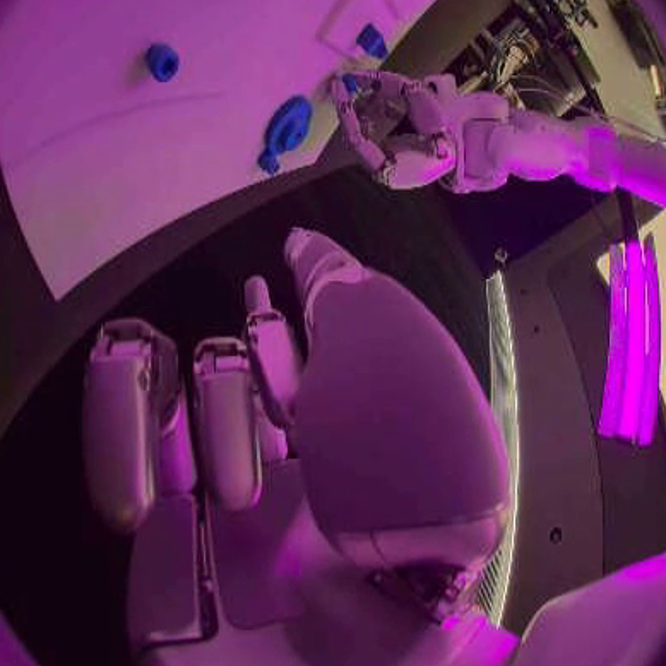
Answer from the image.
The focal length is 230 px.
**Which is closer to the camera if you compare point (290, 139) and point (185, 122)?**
Pretty sure it's point (185, 122).

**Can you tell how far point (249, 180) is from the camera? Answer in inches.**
9.6 inches.

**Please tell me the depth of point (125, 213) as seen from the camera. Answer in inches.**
Approximately 4.8 inches.

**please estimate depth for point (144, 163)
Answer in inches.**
Maybe 4.3 inches.

